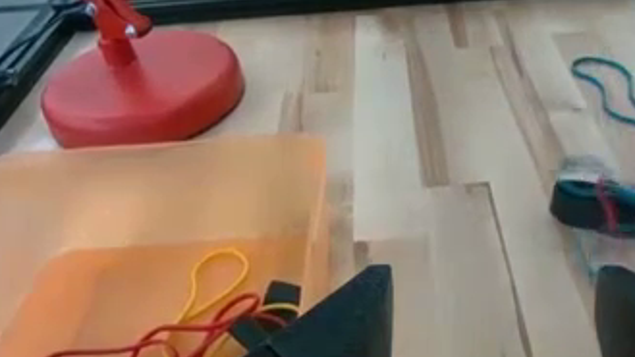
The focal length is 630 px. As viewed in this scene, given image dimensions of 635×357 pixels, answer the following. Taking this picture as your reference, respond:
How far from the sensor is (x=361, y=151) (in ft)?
1.44

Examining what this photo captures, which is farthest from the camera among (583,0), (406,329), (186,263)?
(583,0)

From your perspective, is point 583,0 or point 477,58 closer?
point 477,58

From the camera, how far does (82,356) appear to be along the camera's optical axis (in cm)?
33.6

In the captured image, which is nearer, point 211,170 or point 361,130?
point 211,170

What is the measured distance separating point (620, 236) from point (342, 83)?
0.26 m

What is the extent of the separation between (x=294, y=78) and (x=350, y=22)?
106 millimetres

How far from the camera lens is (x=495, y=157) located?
41.0 cm

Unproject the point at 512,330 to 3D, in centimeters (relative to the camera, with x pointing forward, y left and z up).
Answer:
(30.2, -9.8, -7.7)

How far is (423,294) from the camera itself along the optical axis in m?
0.33

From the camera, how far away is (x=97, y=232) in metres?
0.40

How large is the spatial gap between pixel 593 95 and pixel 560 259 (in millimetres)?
177

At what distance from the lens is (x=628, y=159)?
0.39m

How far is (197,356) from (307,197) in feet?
0.34

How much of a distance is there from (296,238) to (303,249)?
0.033 ft

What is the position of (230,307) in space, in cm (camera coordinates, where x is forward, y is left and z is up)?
(34.3, 4.4, -6.8)

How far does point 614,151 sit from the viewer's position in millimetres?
395

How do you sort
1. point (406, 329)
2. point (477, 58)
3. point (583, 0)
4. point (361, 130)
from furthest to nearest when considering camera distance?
point (583, 0) > point (477, 58) > point (361, 130) > point (406, 329)

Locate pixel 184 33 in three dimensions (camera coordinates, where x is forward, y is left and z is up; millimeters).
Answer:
(554, 108, 121)

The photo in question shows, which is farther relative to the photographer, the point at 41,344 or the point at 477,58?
the point at 477,58

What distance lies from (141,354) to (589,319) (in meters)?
0.23

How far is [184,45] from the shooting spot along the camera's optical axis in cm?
53.8

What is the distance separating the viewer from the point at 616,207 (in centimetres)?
33.3
